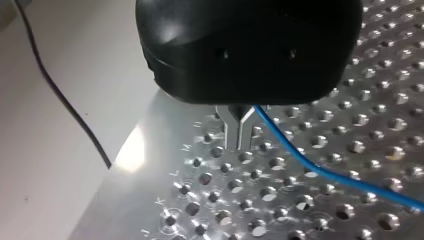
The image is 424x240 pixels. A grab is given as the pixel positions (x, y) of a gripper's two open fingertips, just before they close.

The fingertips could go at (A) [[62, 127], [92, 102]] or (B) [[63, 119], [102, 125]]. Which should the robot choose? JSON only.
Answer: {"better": "A", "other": "slips"}

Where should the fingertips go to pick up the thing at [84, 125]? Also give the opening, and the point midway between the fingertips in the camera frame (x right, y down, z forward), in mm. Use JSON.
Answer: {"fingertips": [[65, 120], [85, 104]], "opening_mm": 25, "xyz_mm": [-148, -18, 322]}

